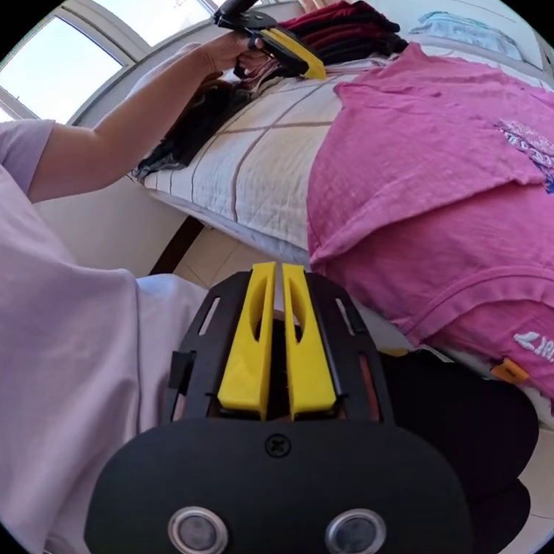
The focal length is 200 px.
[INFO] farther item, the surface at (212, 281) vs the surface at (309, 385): the surface at (212, 281)
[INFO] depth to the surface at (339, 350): 71 millimeters
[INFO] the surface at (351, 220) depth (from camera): 164 millimeters
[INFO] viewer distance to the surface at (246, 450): 40 millimeters
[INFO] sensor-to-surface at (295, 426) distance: 45 millimeters
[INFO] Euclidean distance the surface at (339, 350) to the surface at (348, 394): 17 millimeters
